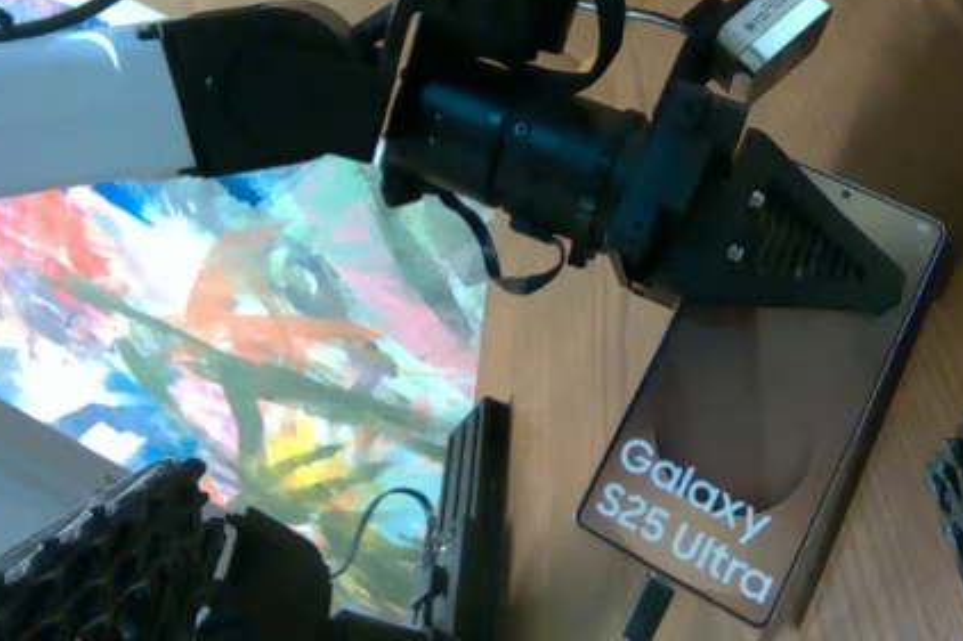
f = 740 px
Operator: For pointing straight at the phone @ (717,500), is the needed shift up or down in the camera frame?
Robot: In the picture, down.
Operator: What is the lateral distance, with direction, from the gripper tips to the phone in millimeters? Roughly is fine.
Robot: Approximately 61mm to the right.
Operator: With 310mm more along my pointing direction, would I still be short of the phone?
Robot: nope
